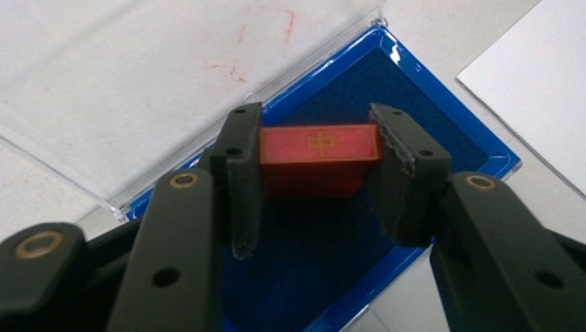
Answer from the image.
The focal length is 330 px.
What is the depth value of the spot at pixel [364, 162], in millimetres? 99 millimetres or so.
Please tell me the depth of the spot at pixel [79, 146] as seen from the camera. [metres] I'd estimate 0.145 metres.
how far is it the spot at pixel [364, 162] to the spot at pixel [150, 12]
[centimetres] I get 13.5 centimetres.
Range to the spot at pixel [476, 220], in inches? 2.6 inches or so.
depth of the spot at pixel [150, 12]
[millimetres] Its depth is about 162 millimetres.
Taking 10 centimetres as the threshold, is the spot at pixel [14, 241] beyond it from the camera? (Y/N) N
